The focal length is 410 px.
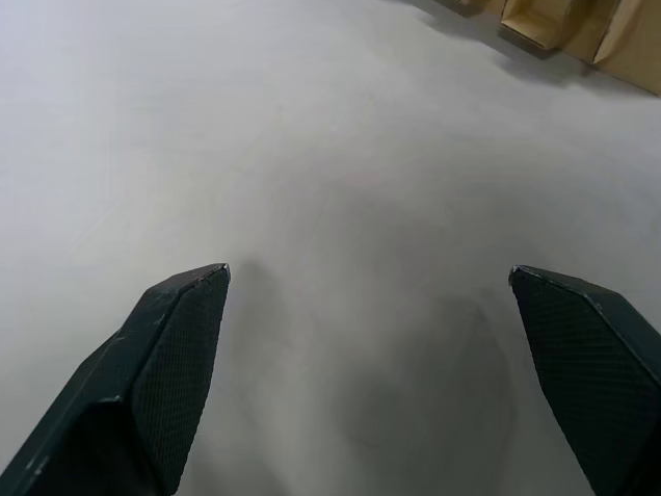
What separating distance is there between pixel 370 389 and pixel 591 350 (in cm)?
4.6

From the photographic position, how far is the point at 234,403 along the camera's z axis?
0.300 feet

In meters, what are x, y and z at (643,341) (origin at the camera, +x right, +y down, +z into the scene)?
(0.049, 0.015, 0.062)

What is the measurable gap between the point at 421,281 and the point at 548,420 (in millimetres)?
43

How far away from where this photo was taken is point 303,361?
98 mm

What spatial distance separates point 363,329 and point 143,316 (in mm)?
54

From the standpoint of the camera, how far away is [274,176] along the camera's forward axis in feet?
0.44

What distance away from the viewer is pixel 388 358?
9.9 cm

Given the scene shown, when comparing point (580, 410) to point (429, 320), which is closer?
point (580, 410)

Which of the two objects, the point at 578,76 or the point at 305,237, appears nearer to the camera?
the point at 305,237

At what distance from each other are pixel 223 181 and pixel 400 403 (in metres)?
0.09

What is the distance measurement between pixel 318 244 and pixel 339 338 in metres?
0.03

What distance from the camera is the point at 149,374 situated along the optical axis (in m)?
0.06

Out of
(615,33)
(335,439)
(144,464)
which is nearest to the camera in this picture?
(144,464)

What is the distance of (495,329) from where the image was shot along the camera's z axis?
0.10m

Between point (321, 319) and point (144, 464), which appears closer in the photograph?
point (144, 464)

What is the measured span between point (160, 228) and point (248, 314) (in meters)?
0.04

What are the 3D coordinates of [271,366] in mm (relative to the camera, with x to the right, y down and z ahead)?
(-14, 29, 97)

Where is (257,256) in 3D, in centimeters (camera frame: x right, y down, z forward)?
(-2.1, 0.3, 11.6)

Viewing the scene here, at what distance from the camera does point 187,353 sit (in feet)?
0.24

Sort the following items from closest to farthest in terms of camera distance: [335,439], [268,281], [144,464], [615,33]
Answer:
[144,464] → [335,439] → [268,281] → [615,33]

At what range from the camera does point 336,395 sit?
9.4 centimetres

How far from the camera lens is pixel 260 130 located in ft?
0.48
